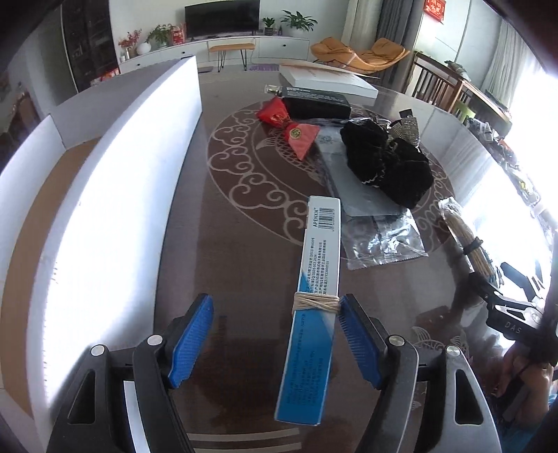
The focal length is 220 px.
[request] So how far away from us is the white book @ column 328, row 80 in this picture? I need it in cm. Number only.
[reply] 34.4
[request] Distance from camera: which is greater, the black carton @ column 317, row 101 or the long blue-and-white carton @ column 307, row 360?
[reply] black carton
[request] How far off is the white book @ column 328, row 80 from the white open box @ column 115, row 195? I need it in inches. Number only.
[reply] 17.6
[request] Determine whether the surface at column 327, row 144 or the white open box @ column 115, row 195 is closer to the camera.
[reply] white open box @ column 115, row 195
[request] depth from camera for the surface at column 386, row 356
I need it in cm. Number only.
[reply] 6.6
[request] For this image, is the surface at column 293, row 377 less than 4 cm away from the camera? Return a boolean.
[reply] false
